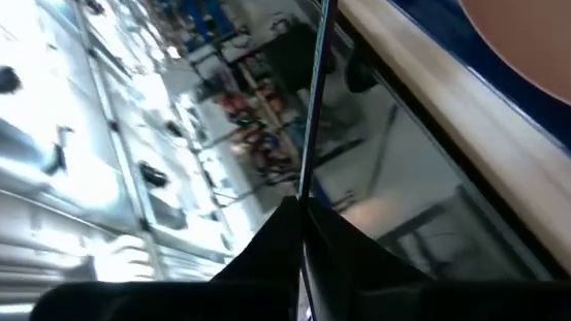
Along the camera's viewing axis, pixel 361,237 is 7.7 cm out.
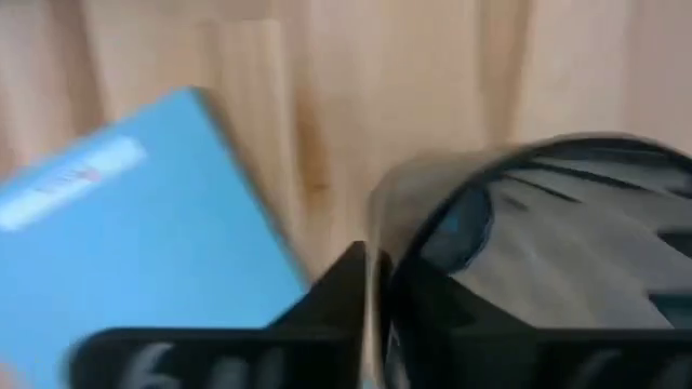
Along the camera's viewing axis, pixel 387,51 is 17.2 cm out.
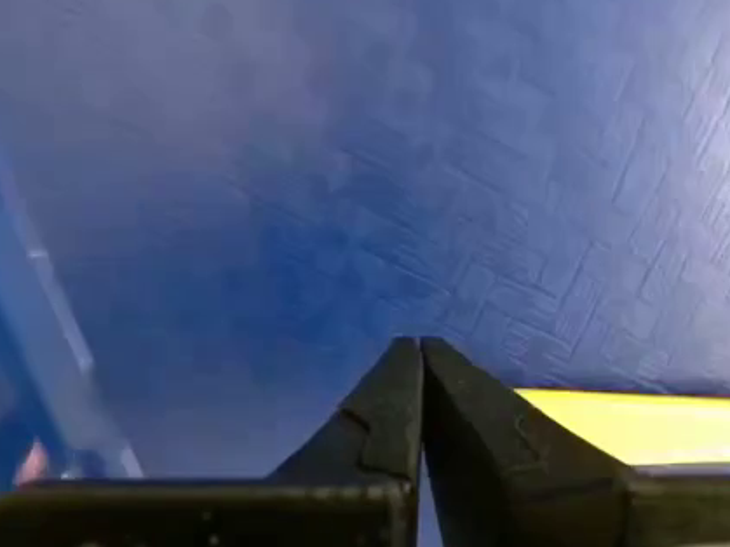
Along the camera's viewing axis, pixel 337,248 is 13.1 cm out.
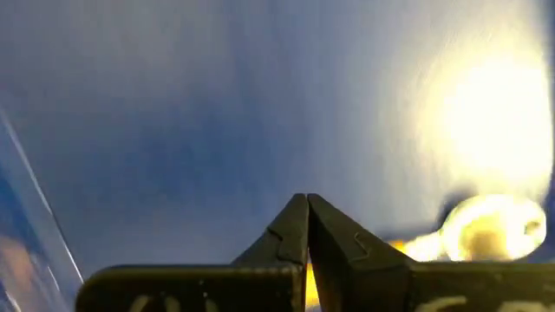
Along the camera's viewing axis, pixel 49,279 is 12.4 cm out.
